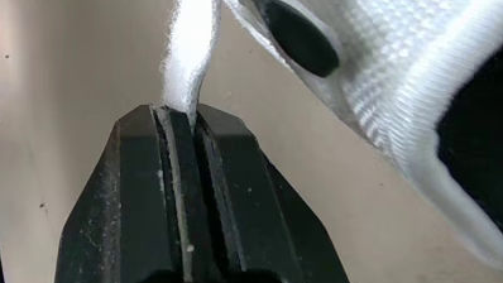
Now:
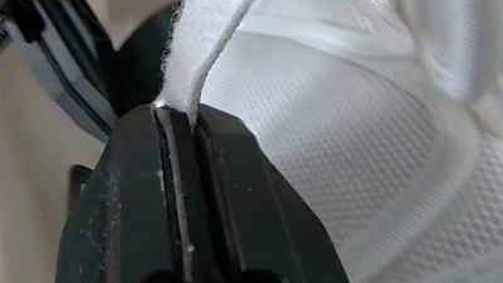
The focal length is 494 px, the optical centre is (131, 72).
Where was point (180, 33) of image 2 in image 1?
moved
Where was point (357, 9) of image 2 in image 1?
out of view
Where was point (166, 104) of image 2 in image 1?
on the gripper
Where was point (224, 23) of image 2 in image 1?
moved
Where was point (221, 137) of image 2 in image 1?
on the gripper
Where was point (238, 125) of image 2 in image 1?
on the gripper
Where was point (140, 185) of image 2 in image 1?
on the gripper
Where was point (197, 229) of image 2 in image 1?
on the gripper
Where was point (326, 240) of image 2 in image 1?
on the gripper
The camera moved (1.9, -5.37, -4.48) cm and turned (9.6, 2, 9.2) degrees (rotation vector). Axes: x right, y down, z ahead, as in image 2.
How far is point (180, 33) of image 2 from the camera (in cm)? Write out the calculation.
Match in image 1: it moved, so can't triangulate
Depth ≈ 8.5 cm
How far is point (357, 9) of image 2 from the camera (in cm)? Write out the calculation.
Match in image 1: out of view, so can't triangulate
Depth ≈ 12.1 cm
